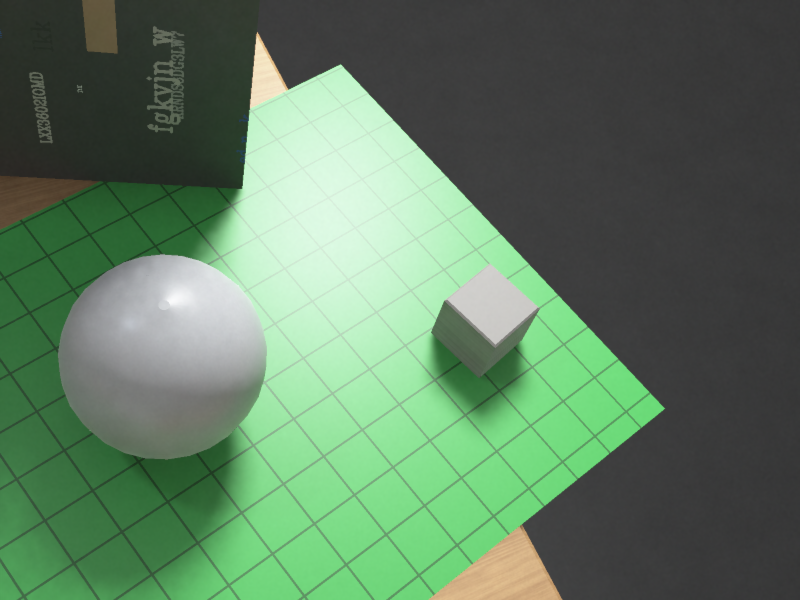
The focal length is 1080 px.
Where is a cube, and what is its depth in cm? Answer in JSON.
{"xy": [484, 320], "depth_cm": 39.3}
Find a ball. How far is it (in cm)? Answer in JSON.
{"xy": [162, 357], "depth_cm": 32.2}
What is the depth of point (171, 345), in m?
0.323
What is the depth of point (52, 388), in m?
0.377
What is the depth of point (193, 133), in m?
0.403
